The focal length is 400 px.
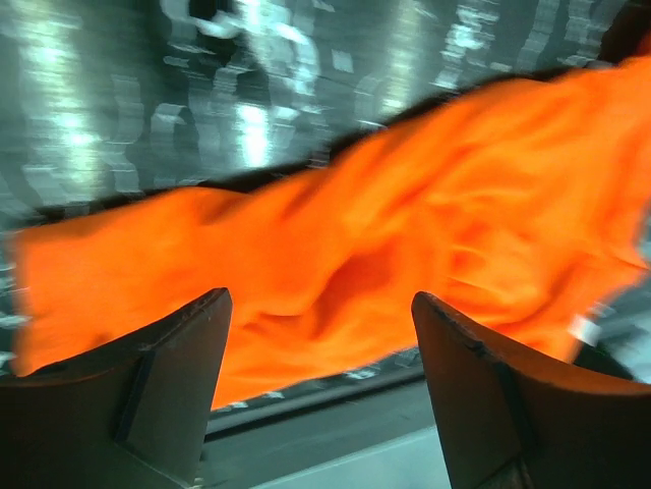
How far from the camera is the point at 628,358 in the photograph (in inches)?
23.51

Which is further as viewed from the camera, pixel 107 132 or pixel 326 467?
pixel 326 467

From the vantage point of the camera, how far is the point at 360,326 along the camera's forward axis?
263mm

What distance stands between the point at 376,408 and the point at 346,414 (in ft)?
0.124

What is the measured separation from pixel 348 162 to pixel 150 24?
114mm

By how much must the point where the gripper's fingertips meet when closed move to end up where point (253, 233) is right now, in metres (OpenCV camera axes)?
(-0.039, -0.027, 0.071)

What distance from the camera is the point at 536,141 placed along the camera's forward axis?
0.860ft

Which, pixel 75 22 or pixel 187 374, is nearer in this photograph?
pixel 187 374

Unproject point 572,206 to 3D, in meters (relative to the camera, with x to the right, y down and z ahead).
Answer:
(0.201, -0.034, 0.322)

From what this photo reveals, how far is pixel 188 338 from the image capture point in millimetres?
103

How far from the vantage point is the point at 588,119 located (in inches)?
10.57

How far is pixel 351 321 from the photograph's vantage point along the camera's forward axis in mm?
259

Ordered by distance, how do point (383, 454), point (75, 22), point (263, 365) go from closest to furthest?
point (75, 22), point (263, 365), point (383, 454)

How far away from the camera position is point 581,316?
0.404 metres

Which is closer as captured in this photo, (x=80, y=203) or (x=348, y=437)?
(x=80, y=203)

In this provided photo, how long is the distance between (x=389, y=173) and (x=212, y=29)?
0.379ft

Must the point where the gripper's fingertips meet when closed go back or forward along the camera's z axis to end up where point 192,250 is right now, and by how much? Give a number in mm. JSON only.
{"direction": "forward", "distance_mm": 70}

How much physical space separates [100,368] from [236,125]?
0.158 meters

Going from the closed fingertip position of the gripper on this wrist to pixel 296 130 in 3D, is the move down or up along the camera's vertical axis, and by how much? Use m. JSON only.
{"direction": "up", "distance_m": 0.083}

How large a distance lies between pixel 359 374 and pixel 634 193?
0.299 meters

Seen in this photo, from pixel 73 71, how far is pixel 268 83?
84mm

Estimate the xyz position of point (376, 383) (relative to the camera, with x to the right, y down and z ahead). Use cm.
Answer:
(5.2, 14.2, 41.5)

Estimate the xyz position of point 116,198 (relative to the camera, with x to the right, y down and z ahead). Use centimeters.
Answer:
(-11.0, -2.6, 20.6)

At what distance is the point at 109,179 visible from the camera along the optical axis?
19.9 cm

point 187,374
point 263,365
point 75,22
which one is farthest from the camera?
point 263,365

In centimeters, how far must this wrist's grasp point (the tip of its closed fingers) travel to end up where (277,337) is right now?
13.1

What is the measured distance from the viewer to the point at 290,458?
0.442 meters
